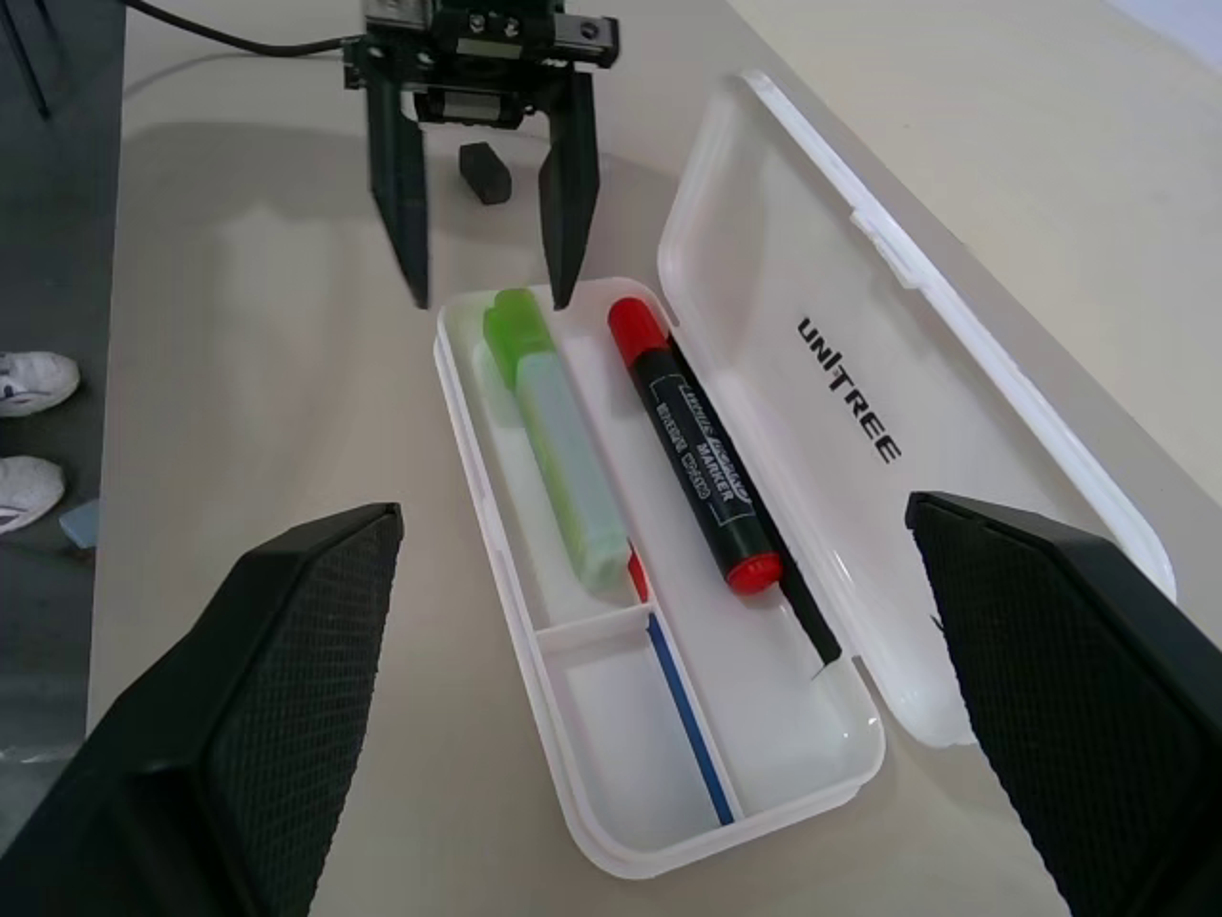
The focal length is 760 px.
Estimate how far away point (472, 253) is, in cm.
32.8
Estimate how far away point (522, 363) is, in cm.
26.5
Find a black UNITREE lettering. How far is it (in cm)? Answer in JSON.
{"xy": [829, 358], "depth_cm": 22.1}
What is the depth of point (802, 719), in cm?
21.7
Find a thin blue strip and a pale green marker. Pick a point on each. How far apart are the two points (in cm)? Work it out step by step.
Thin blue strip: at (655, 629), depth ~ 22.0 cm
Pale green marker: at (516, 329), depth ~ 27.1 cm
Difference across the image ~ 10.6 cm
Depth difference = 27.1 - 22.0 = 5.1 cm
Distance = sqrt(difference across the image**2 + depth difference**2) = sqrt(10.6**2 + 5.1**2) = 11.8 cm
